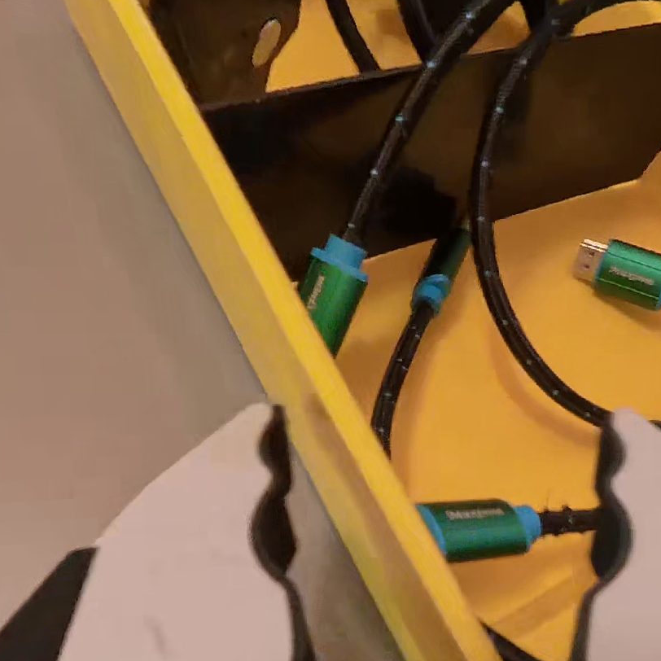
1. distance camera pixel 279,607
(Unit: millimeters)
~77 millimeters
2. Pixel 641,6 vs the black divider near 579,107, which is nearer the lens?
The black divider near 579,107
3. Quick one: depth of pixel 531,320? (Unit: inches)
~9.4 inches
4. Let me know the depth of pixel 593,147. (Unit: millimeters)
~246 millimeters
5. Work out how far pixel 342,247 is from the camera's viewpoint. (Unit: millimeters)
~183 millimeters
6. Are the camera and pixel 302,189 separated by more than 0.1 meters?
Yes
